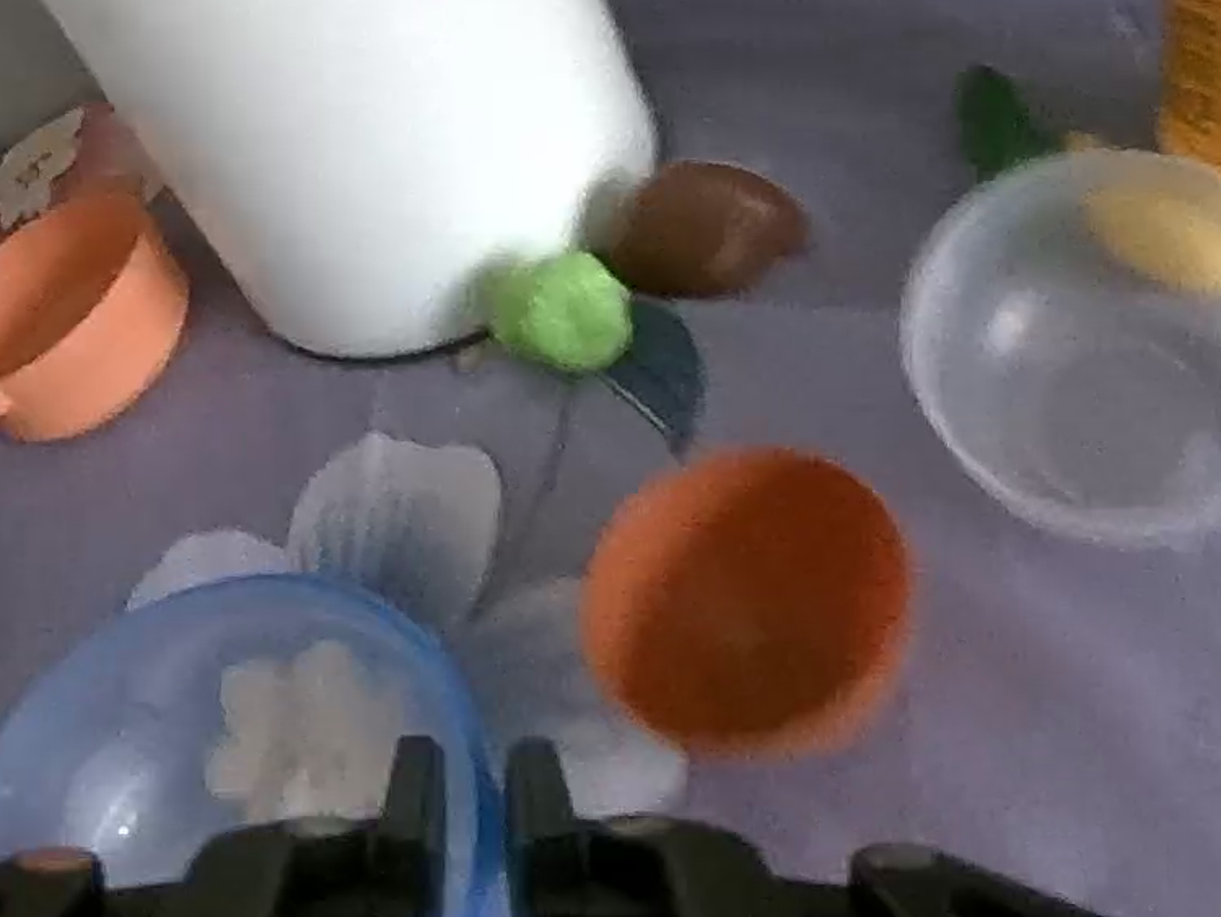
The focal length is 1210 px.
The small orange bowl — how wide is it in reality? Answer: 65 mm
